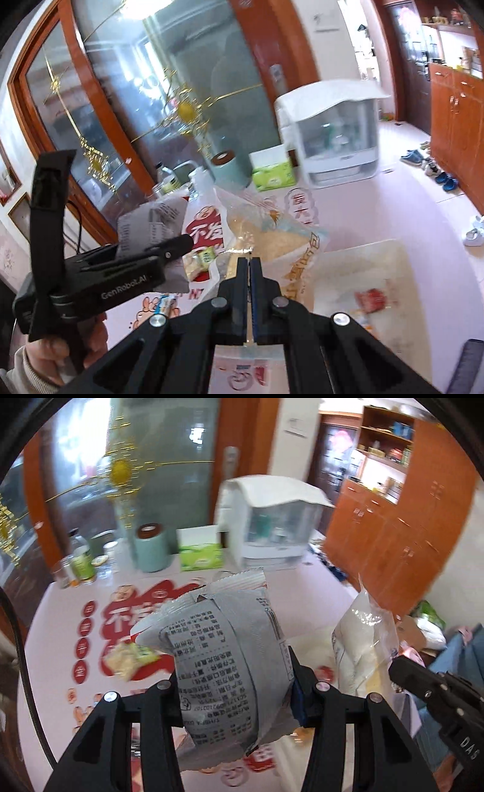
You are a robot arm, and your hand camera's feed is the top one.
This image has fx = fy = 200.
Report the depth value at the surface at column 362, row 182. 52.7 cm.
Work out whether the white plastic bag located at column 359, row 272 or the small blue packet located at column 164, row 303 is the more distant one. The small blue packet.
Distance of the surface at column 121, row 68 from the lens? 55.8 cm.
